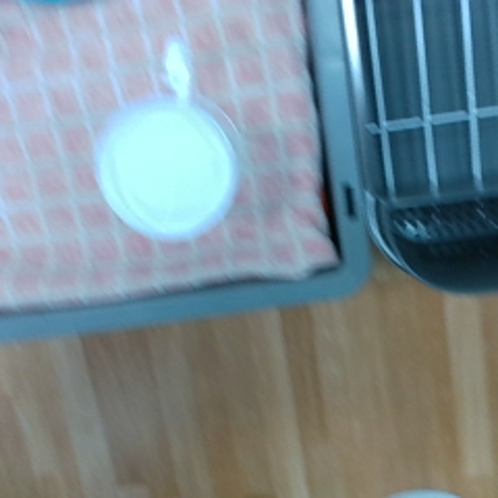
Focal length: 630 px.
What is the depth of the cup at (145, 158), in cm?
31.0
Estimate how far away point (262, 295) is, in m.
0.384
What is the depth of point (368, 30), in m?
0.425
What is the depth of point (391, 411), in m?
0.536
